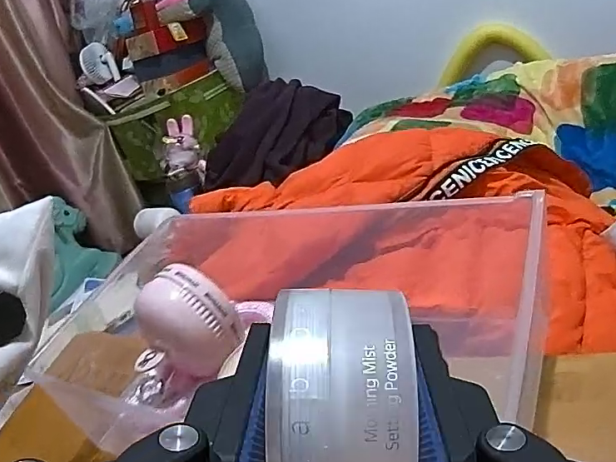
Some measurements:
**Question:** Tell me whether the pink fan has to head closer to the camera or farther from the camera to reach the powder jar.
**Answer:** Closer

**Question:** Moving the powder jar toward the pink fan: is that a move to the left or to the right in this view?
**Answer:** Left

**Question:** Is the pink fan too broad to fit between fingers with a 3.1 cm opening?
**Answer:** Yes

